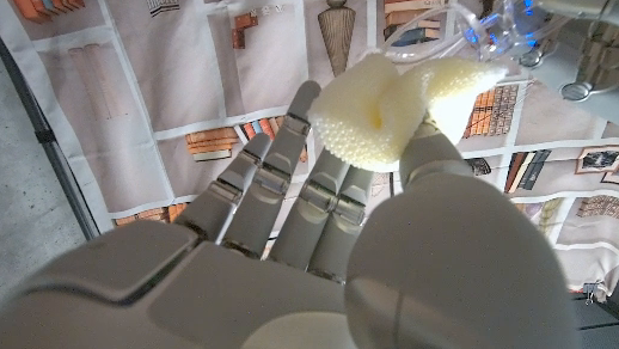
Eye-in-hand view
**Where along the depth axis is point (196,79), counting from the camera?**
The depth is 58.4 centimetres.

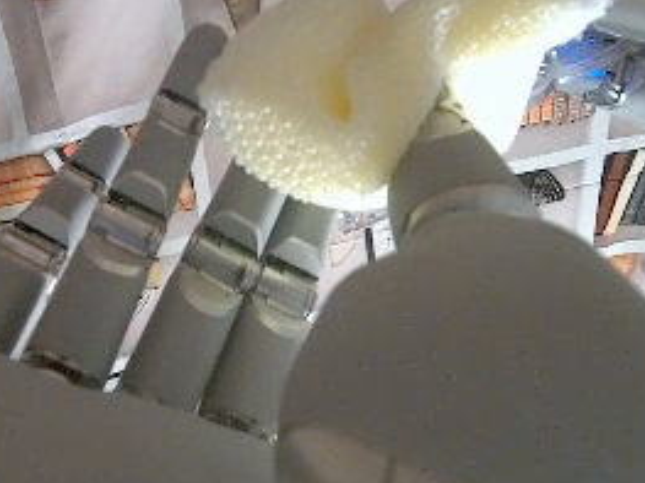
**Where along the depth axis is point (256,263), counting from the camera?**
The depth is 12.0 centimetres.

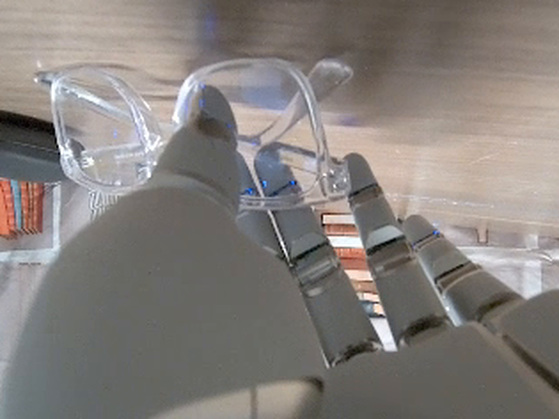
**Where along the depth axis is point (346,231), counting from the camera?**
The depth is 65.8 centimetres.

